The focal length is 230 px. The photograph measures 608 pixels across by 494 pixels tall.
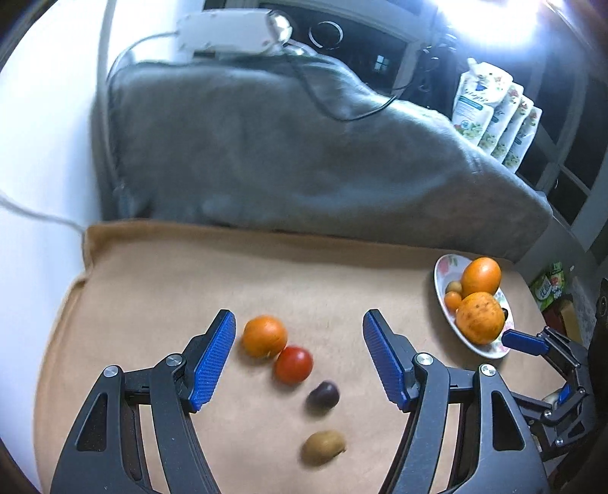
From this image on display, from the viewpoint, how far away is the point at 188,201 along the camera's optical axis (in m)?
0.244

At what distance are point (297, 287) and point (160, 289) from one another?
5.68 inches

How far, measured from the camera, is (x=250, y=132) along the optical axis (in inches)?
7.73

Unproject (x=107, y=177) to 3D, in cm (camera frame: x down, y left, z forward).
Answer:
(-8.9, 22.7, 19.6)

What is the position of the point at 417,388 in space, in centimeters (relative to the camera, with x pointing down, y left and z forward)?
(4.6, -4.0, 6.2)

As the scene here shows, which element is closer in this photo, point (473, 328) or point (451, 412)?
point (451, 412)

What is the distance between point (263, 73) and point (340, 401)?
30.4 cm

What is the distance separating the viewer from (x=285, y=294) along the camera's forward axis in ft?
0.779

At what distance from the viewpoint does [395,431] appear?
0.153m

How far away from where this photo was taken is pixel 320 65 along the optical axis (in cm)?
16.0

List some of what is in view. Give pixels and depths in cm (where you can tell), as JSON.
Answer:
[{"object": "dark grape", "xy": [322, 394], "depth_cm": 16.0}, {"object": "red tomato", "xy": [293, 363], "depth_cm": 16.8}, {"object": "grey blanket", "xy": [304, 160], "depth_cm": 21.3}, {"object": "white adapter", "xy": [227, 34]}, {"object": "tan cloth", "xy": [151, 288], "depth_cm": 20.2}, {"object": "brown-green fruit", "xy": [323, 447], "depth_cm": 12.5}]

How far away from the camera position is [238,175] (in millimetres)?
225

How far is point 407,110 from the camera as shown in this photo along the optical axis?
203 millimetres

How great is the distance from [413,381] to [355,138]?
20.9 cm

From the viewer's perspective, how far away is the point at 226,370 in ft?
0.562

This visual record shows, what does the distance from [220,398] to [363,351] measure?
0.458ft

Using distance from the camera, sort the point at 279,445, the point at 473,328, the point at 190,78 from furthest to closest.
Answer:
the point at 473,328 > the point at 190,78 > the point at 279,445

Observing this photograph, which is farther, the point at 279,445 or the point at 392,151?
the point at 392,151
